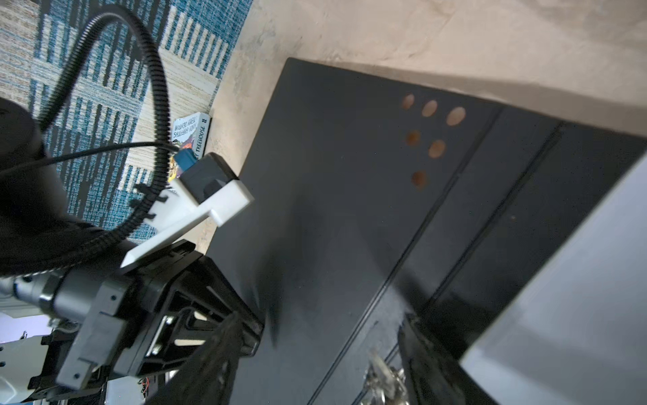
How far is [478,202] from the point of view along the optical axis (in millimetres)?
100

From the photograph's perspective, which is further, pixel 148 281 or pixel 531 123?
pixel 148 281

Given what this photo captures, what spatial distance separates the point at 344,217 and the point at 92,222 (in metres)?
0.696

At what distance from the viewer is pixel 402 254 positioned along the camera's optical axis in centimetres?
12.1

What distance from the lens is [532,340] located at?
82mm

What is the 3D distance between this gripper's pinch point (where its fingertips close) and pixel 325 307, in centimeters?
6.1

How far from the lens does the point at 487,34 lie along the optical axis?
118 mm

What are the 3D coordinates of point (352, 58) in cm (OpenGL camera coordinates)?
(2.7, 10.8, -18.7)

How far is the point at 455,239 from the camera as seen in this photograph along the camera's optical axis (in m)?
0.104

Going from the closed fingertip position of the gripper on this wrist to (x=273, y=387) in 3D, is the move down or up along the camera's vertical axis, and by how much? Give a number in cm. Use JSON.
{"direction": "down", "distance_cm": 8.7}

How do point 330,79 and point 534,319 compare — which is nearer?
point 534,319

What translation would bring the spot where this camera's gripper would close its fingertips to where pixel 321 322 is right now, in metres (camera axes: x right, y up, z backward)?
(0.002, -0.026, -0.059)

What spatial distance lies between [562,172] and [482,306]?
0.056 m

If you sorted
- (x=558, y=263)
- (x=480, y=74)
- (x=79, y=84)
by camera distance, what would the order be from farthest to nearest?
(x=79, y=84) > (x=480, y=74) > (x=558, y=263)

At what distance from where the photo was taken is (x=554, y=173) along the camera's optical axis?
3.33 inches

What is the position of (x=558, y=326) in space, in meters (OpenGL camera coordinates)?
(0.082, -0.041, -0.078)

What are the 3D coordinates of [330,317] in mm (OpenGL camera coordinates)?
(7, -71, -148)

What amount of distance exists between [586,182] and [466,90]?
0.211ft

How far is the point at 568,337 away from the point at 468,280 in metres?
0.031

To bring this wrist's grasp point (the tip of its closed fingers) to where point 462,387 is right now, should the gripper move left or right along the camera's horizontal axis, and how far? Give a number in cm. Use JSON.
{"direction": "right", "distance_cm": 3.9}

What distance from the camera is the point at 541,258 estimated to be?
84 mm

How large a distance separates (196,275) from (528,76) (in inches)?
9.13

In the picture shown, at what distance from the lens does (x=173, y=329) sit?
6.48 inches

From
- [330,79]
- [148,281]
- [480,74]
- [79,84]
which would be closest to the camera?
[480,74]

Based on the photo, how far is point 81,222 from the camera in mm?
174

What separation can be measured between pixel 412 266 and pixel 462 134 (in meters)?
0.065

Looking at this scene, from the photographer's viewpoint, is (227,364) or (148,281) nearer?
(227,364)
